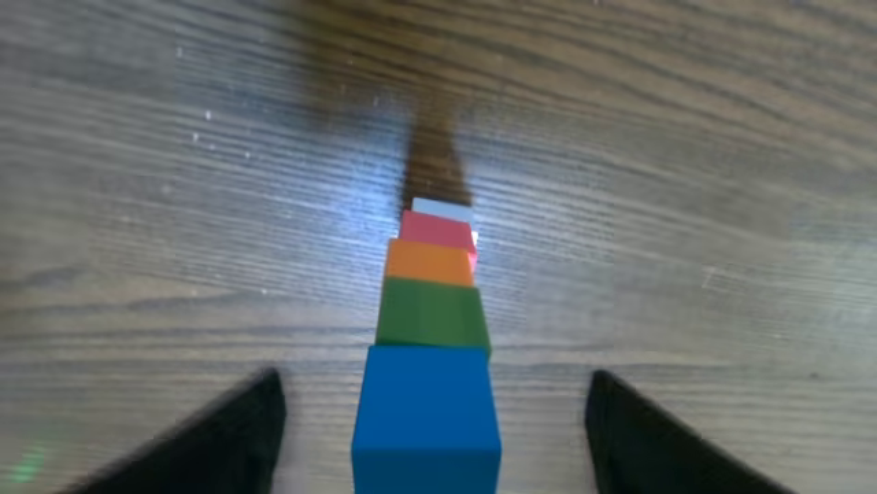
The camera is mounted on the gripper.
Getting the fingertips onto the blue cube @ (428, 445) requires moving 0.2 centimetres left, 0.5 centimetres down and 1.1 centimetres back.
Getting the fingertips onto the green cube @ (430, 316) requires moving 0.2 centimetres left, 0.1 centimetres up and 2.6 centimetres forward.
